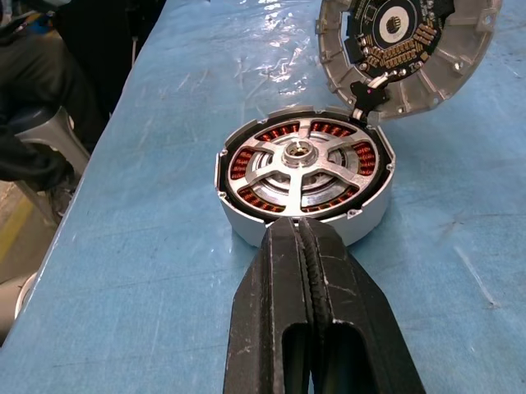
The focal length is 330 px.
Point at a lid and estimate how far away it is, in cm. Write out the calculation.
Pixel: (404, 55)
Edge pixels: (320, 61), (480, 61)
Size in the image = 480 − 320 = 160 px
Actual size ≈ 7.9 cm
Depth = focal length × actual size / size in the image = 330 × 7.9 / 160 = 16.3 cm
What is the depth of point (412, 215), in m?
0.175
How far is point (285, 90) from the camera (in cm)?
28.3
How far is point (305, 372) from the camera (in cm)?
6.2
